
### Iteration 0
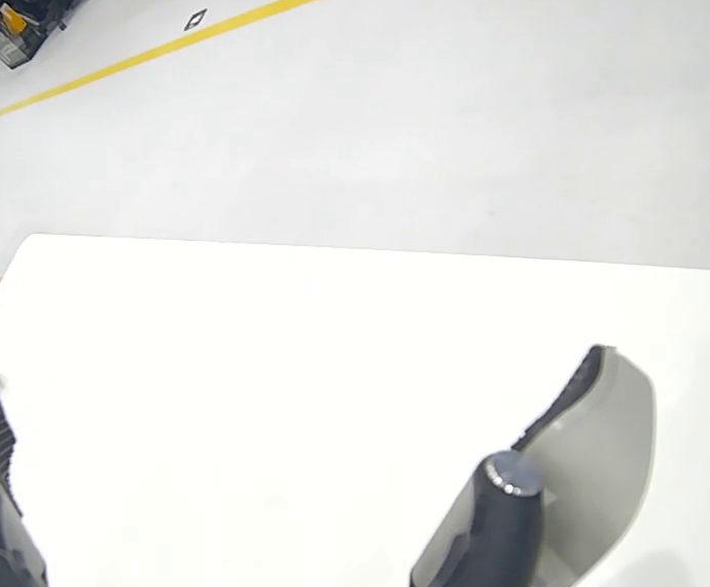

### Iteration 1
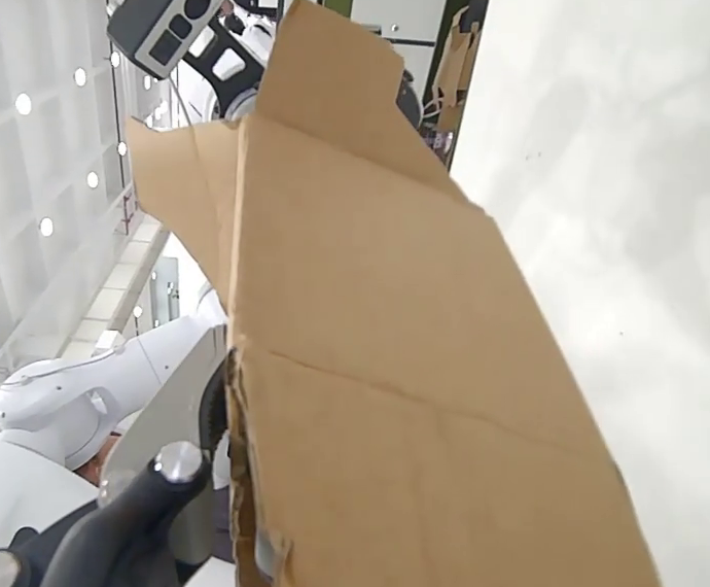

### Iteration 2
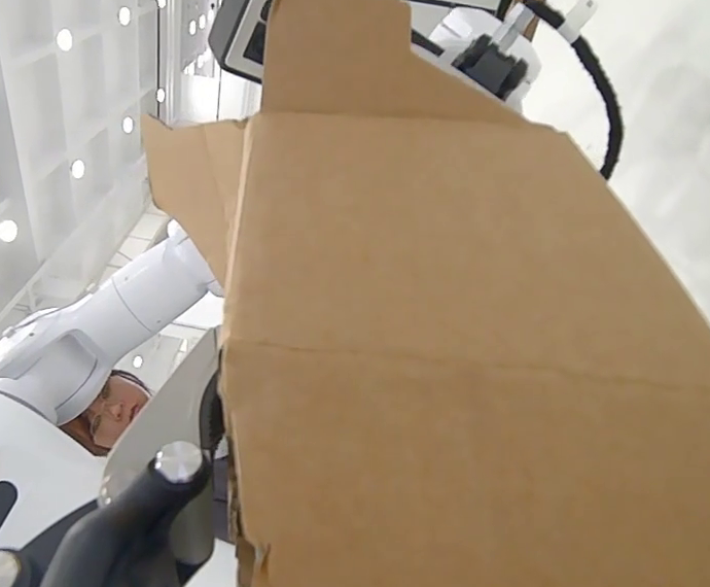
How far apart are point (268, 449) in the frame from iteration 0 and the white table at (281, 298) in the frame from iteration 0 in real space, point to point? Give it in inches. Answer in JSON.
{"answer_in": 5.4}
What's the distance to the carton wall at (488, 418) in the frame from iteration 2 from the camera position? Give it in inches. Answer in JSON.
{"answer_in": 2.8}
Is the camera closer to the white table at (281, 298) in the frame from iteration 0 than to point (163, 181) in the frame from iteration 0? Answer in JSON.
{"answer": true}
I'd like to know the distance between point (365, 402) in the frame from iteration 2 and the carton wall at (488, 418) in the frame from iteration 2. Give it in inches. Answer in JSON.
{"answer_in": 0.7}
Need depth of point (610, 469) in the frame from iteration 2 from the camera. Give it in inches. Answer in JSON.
{"answer_in": 2.7}
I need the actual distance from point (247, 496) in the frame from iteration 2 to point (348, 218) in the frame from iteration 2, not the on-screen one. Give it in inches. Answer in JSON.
{"answer_in": 2.1}
